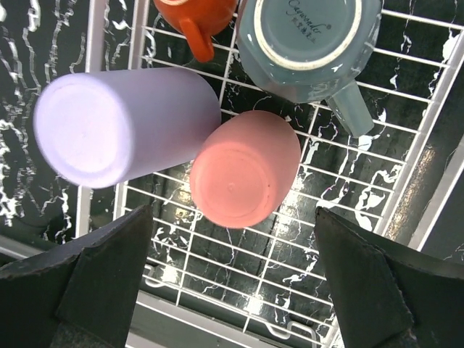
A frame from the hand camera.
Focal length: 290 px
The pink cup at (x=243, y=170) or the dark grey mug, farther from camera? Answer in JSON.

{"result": "pink cup"}

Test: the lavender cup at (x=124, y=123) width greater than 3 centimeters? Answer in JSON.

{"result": true}

